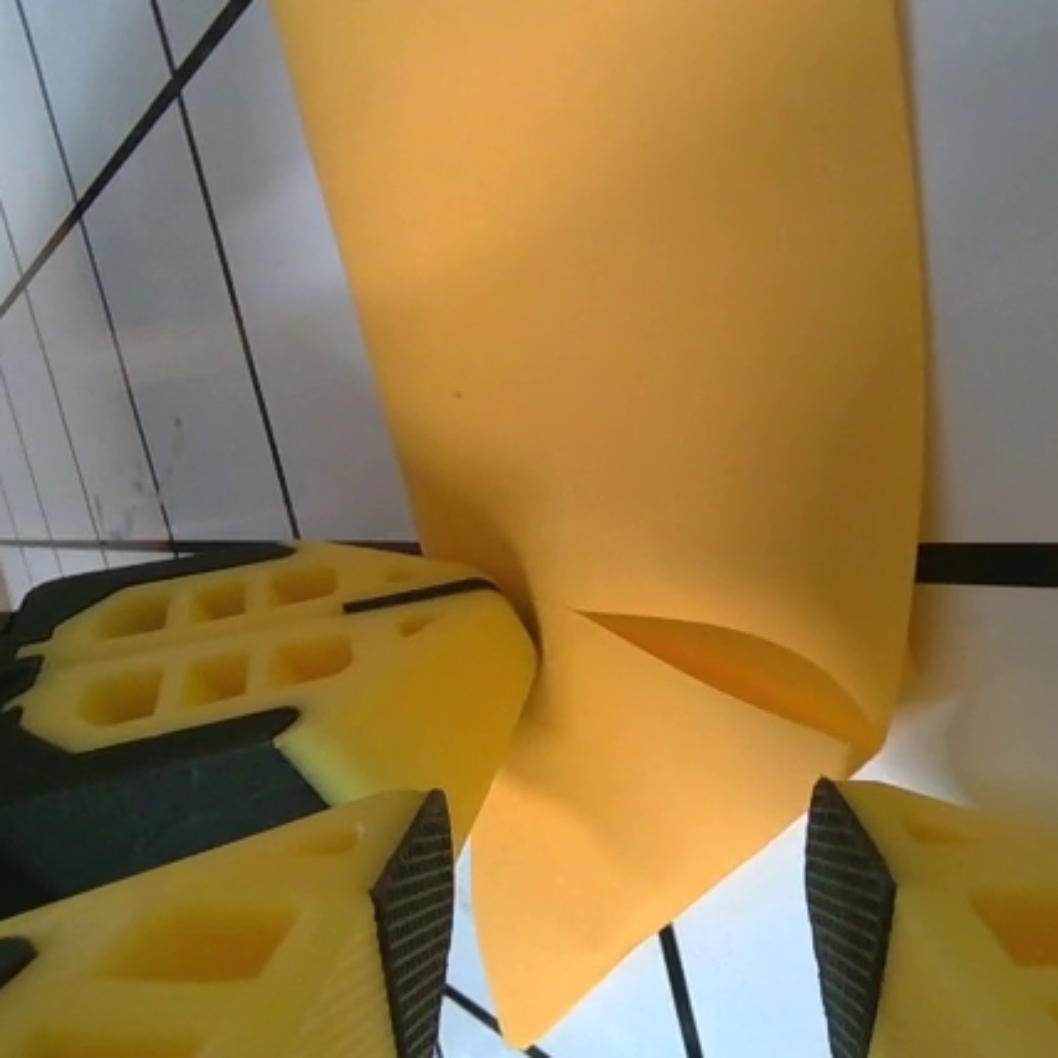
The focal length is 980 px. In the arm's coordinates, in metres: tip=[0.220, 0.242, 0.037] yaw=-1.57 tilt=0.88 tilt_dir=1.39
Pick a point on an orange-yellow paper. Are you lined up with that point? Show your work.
Orange-yellow paper: at (605, 102)
Going straight down, the gripper lands at: (797, 738)
Offset right in the image ≈ -0.029 m
Offset up in the image ≈ 0.066 m
Image right, in the arm's axes = (cos(yaw), sin(yaw)) = (cos(-1.57), sin(-1.57)) = (0.001, -1.000)
Image up, in the arm's axes = (-sin(yaw), cos(yaw)) = (1.000, 0.001)
Move = offset right * image right + offset up * image up = -0.029 * (0.001, -1.000) + 0.066 * (1.000, 0.001) = (0.066, 0.029) m
New position = tip + move = (0.220, 0.242) + (0.066, 0.029) = (0.286, 0.271) m
Length of the move = sqrt(0.066^2 + 0.029^2) = 0.072 m
Lined up (within 0.02 m)? 0.072 >= 0.02, so no
